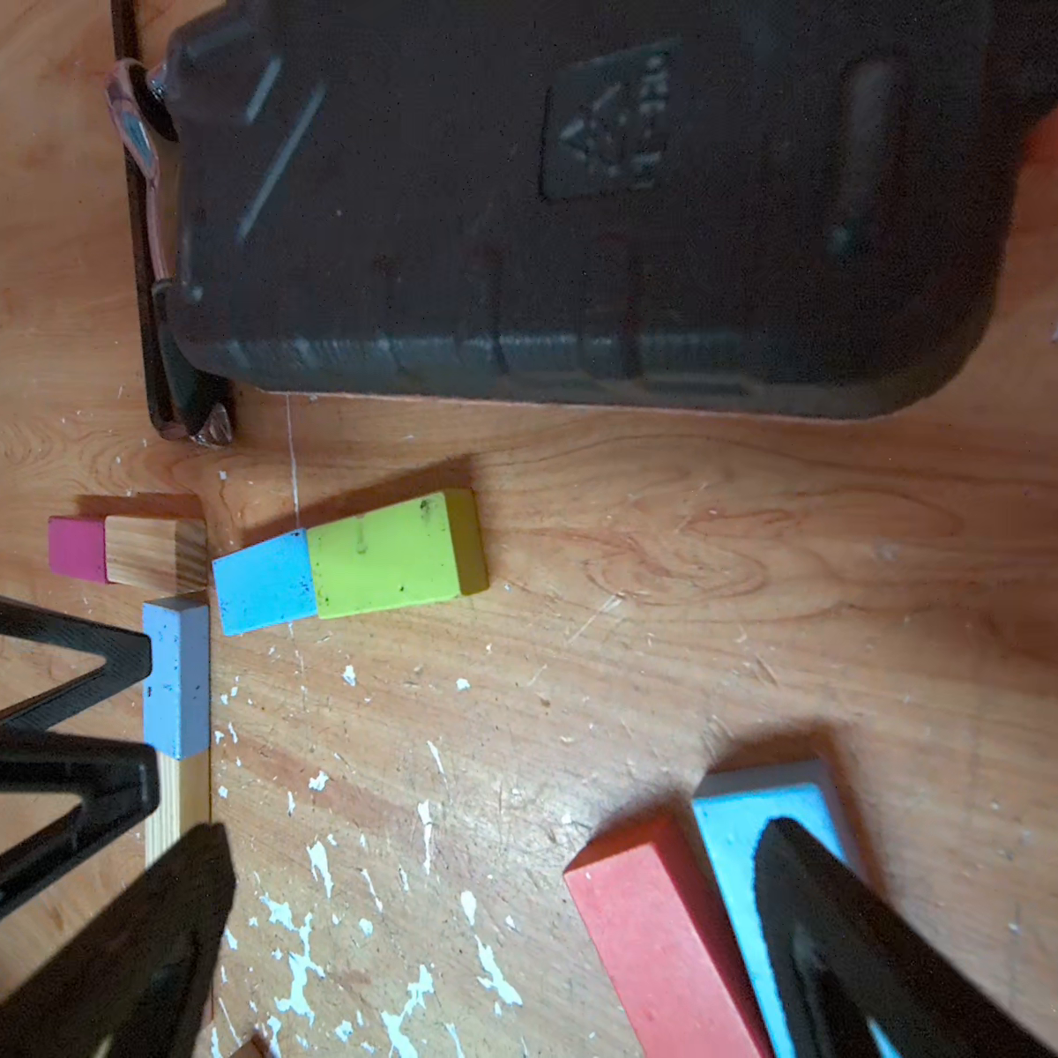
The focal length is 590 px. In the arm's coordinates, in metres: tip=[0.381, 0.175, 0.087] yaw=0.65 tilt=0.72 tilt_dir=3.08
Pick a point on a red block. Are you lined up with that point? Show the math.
Red block: at (666, 944)
Going straight down, the gripper lands at: (650, 721)
Offset right in the image: about 0.009 m
Offset up in the image: about -0.043 m
Image right, in the arm's axes = (cos(yaw), sin(yaw)) = (cos(0.65), sin(0.65)) = (0.796, 0.605)
Image up, in the arm's axes = (-sin(yaw), cos(yaw)) = (-0.605, 0.796)
Move = offset right * image right + offset up * image up = 0.009 * (0.796, 0.605) + (-0.043) * (-0.605, 0.796) = (0.033, -0.029) m
Goal = tip + move = (0.381, 0.175) + (0.033, -0.029) = (0.414, 0.146) m
Length of the move = sqrt(0.033^2 + (-0.029)^2) = 0.044 m
Lined up (within 0.02 m)? 0.044 >= 0.02, so no
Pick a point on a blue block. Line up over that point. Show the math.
Blue block: at (731, 825)
Going straight down, the gripper lands at: (650, 721)
Offset right in the image: about 0.023 m
Offset up in the image: about -0.013 m
Image right, in the arm's axes = (cos(yaw), sin(yaw)) = (cos(0.65), sin(0.65)) = (0.796, 0.605)
Image up, in the arm's axes = (-sin(yaw), cos(yaw)) = (-0.605, 0.796)
Move = offset right * image right + offset up * image up = 0.023 * (0.796, 0.605) + (-0.013) * (-0.605, 0.796) = (0.026, 0.004) m
Goal = tip + move = (0.381, 0.175) + (0.026, 0.004) = (0.407, 0.179) m
Length of the move = sqrt(0.026^2 + 0.004^2) = 0.026 m
Lined up already (within 0.02 m)? 0.026 >= 0.02, so no
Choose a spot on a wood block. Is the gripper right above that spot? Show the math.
Wood block: at (140, 549)
Going straight down, the gripper lands at: (650, 721)
Offset right in the image: about -0.230 m
Offset up in the image: about 0.033 m
Image right, in the arm's axes = (cos(yaw), sin(yaw)) = (cos(0.65), sin(0.65)) = (0.796, 0.605)
Image up, in the arm's axes = (-sin(yaw), cos(yaw)) = (-0.605, 0.796)
Move = offset right * image right + offset up * image up = -0.230 * (0.796, 0.605) + 0.033 * (-0.605, 0.796) = (-0.203, -0.113) m
Goal = tip + move = (0.381, 0.175) + (-0.203, -0.113) = (0.178, 0.062) m
Length of the move = sqrt((-0.203)^2 + (-0.113)^2) = 0.232 m
Lined up (within 0.02 m)? 0.232 >= 0.02, so no
